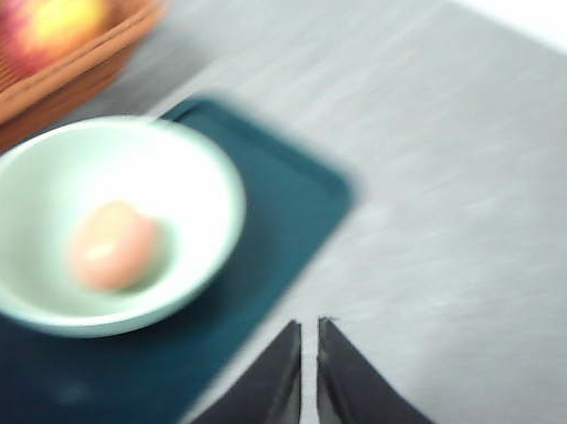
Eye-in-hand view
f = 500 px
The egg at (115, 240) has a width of 1.8 inches.
